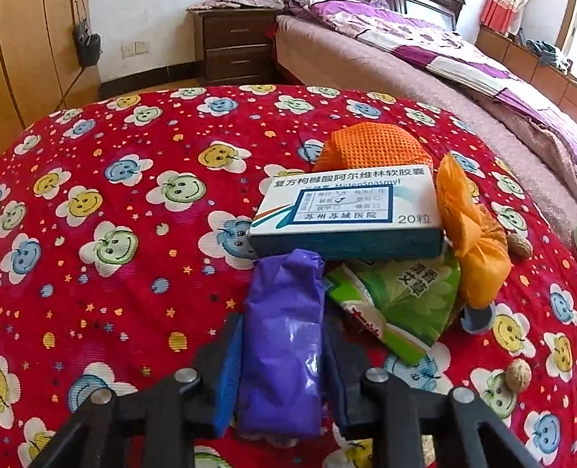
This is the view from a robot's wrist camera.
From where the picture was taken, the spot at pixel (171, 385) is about 6.8 centimetres away.
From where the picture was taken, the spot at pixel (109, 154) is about 19.6 centimetres away.
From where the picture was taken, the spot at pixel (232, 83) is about 147.6 centimetres away.
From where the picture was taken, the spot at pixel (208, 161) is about 19.4 centimetres away.
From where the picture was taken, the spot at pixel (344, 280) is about 12.5 centimetres away.
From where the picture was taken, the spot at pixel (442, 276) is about 10.8 centimetres away.
